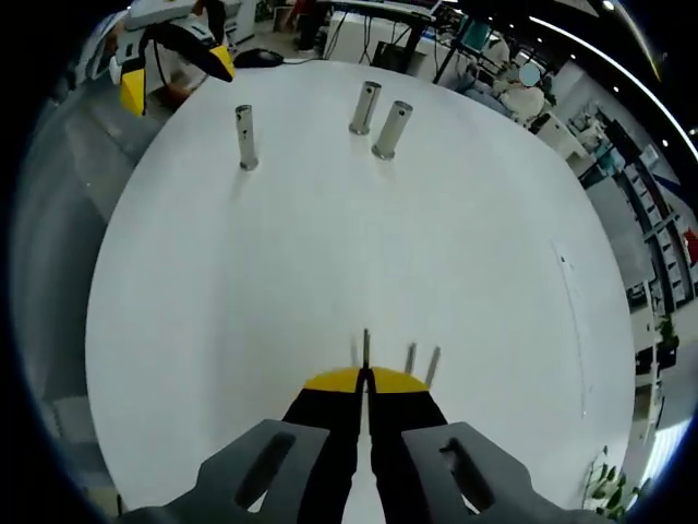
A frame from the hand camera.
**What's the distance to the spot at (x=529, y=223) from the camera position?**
10.5 inches.

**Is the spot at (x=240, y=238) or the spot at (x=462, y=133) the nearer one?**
The spot at (x=240, y=238).

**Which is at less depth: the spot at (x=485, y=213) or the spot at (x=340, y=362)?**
The spot at (x=340, y=362).

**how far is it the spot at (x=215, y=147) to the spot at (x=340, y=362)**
9.5 inches.

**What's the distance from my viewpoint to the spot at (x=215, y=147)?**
7.4 inches.

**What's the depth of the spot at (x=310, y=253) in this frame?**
6.6 inches.

